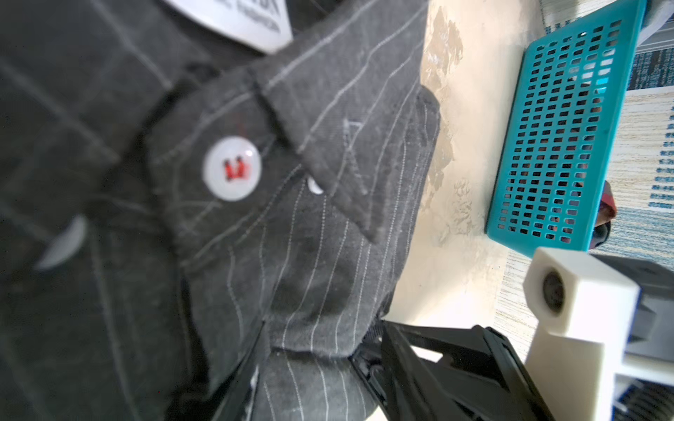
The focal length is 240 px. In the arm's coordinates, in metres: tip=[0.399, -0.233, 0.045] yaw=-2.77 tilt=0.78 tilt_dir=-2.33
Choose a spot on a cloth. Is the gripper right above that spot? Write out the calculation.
Cloth: at (85, 75)
Spot straight below the gripper: (301, 323)
Offset right in the image ≈ -0.058 m
Offset up in the image ≈ 0.080 m
Image right, in the arm's axes = (cos(yaw), sin(yaw)) = (cos(-2.77), sin(-2.77)) = (-0.932, -0.363)
Image up, in the arm's axes = (-sin(yaw), cos(yaw)) = (0.363, -0.932)
Move = offset right · image right + offset up · image up = -0.058 · (-0.932, -0.363) + 0.080 · (0.363, -0.932) = (0.083, -0.054) m
New position = tip + move = (0.399, -0.233) + (0.083, -0.054) = (0.482, -0.287) m
Length of the move = √(0.083² + (-0.054)²) = 0.099 m
Lined up (within 0.02 m)? 0.099 ≥ 0.02, so no
